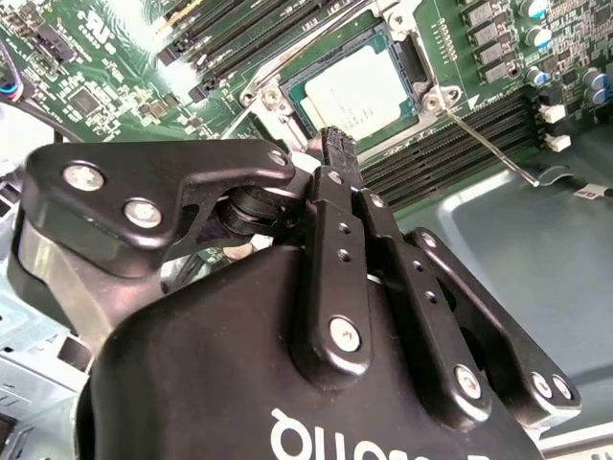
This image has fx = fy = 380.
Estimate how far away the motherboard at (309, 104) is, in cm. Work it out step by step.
True size ≈ 31.5 cm
Edges: (35, 104), (605, 104)
Apparent size = 605 - 35 = 570 px
Depth = focal length · true size / apparent size = 380 · 31.5 / 570 = 21.0 cm
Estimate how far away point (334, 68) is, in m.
0.19
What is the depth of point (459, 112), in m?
0.21
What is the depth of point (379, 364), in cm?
7.6
